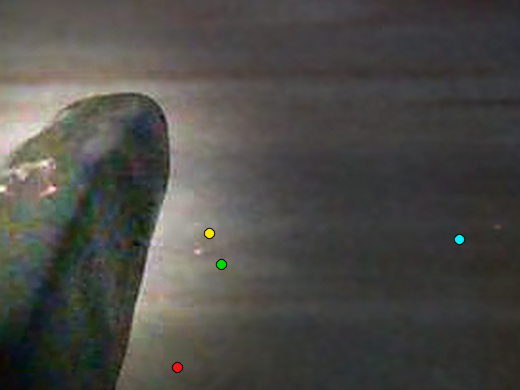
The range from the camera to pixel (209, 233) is 0.14 m.
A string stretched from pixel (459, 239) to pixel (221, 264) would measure 0.04 m.
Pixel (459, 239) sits 0.13 m from the camera.
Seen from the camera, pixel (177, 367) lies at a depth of 0.12 m.
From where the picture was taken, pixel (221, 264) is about 0.13 m away.
